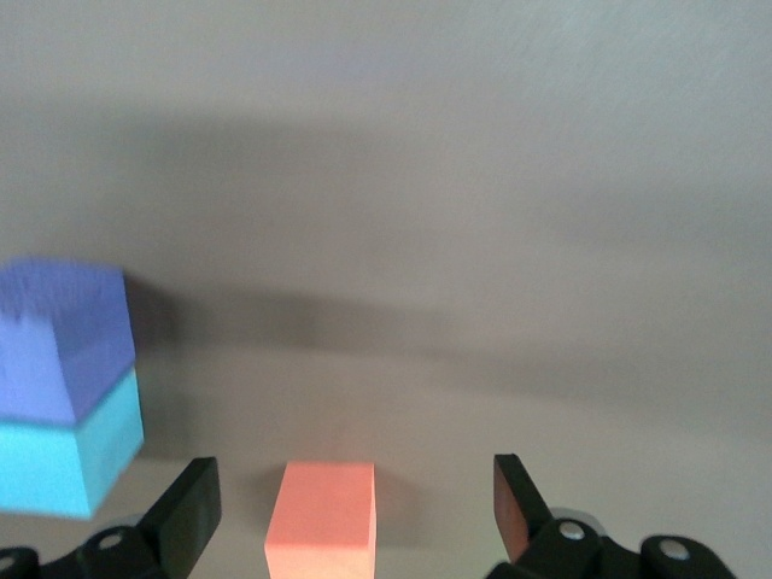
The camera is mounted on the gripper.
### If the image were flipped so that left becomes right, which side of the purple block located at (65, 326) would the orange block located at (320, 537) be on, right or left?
Left

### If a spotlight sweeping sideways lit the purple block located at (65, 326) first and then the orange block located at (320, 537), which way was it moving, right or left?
Right

